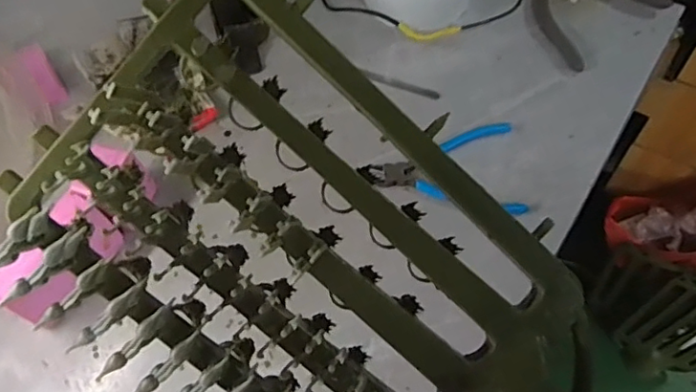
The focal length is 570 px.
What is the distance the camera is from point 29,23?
28.16 inches

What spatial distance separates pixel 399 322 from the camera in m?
0.32

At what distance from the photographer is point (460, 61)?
0.63 metres

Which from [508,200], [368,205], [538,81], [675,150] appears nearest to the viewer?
[368,205]

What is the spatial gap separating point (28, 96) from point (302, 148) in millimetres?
384

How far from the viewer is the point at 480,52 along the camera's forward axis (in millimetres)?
642

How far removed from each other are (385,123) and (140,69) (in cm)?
12.7

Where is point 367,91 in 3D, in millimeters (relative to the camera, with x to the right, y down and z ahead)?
(11, -55, 307)

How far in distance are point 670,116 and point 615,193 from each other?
192 millimetres

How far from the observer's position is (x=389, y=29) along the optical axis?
66.4 cm

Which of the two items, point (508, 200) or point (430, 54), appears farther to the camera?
point (430, 54)

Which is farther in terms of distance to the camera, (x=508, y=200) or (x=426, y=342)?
(x=508, y=200)

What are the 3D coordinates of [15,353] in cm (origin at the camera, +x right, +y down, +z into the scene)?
(-29.8, 14.2, 50.4)

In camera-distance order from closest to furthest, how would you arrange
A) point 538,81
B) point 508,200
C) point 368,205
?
1. point 368,205
2. point 508,200
3. point 538,81

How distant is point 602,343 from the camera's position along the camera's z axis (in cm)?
119.2

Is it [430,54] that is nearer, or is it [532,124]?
[532,124]

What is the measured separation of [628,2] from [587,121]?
178 mm

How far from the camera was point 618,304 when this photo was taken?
117.3 centimetres

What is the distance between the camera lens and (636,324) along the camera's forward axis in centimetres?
111.8

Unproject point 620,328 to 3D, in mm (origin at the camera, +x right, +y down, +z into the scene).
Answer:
(558, 272, 1147)

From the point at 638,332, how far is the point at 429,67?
2.638ft

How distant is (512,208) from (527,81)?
0.16 metres

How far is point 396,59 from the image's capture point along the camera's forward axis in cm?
64.3
